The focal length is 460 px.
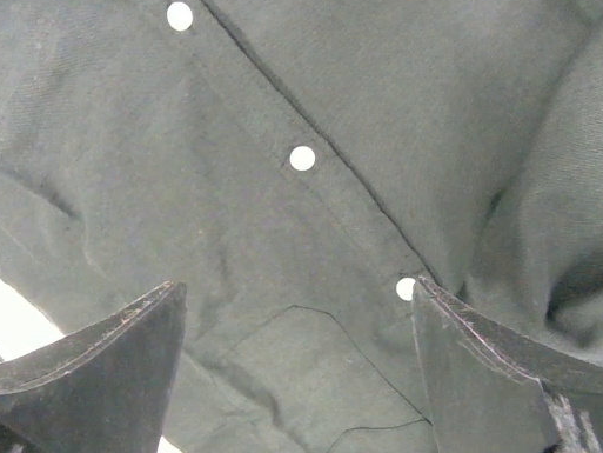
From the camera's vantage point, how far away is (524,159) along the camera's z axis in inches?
6.22

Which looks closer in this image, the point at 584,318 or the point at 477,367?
the point at 477,367

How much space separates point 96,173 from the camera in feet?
0.851

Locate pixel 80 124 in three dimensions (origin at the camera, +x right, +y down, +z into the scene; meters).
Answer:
(-0.120, -0.055, 0.252)

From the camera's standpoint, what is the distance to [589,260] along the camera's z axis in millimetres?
145

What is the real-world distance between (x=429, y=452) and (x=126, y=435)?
22.3 cm

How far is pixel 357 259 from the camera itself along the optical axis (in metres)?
0.246

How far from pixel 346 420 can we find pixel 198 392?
0.100 m

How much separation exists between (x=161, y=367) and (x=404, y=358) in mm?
167

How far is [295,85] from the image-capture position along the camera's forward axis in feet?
0.732

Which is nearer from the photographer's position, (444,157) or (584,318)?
(584,318)

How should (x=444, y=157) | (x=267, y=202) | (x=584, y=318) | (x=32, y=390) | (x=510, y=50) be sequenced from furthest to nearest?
(x=267, y=202) → (x=444, y=157) → (x=510, y=50) → (x=584, y=318) → (x=32, y=390)

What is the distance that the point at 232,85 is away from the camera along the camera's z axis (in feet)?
0.750

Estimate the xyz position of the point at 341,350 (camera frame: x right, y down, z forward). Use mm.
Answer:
(23, 72, 268)

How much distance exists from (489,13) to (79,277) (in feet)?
0.885

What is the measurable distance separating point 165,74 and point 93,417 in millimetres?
187

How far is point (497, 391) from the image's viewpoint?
7.8 cm

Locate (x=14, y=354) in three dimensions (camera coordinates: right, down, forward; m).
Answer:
(-0.211, 0.095, 0.343)

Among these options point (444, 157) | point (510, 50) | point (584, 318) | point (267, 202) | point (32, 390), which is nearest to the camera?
point (32, 390)

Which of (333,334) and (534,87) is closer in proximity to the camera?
(534,87)

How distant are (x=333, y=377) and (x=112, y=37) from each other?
0.729 feet

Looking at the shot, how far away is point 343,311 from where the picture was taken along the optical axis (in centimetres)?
25.9

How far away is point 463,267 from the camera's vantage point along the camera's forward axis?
231mm
